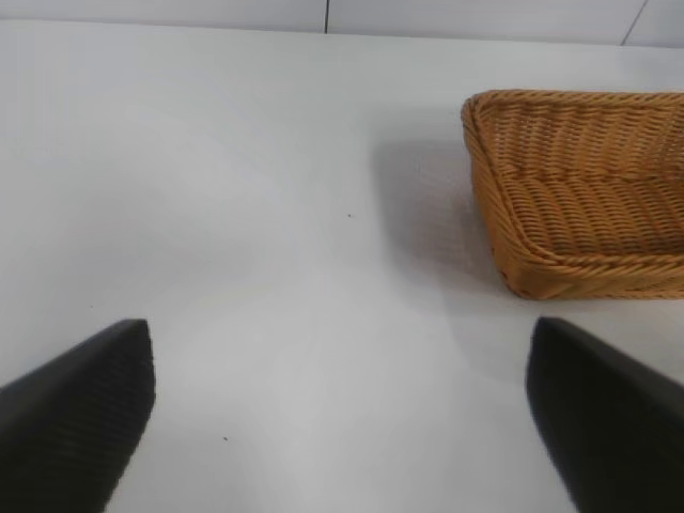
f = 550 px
- Estimate the real-world distance between the surface at (329, 367) and the surface at (358, 207). Report lengths in centimeters. Round it. Tell me briefly.
- A string stretched from the surface at (329, 367) to the surface at (358, 207) would measure 16 centimeters.
- So is the surface at (358, 207) further from the camera than 72 centimeters, would you say?
- No.
- Give me the depth of the surface at (110, 90). Report lengths in centimeters. Round it. Tell me briefly.
- The z-distance from the camera to the surface at (110, 90) is 56 centimeters.
